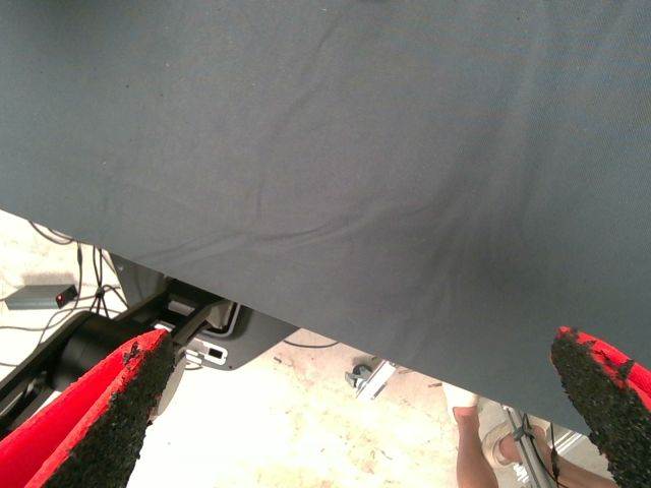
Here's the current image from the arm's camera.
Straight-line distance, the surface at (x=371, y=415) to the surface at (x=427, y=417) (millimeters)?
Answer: Roughly 211 mm in a straight line.
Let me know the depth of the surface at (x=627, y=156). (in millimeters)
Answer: Somewhere near 266 mm.
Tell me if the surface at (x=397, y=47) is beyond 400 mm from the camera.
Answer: No.
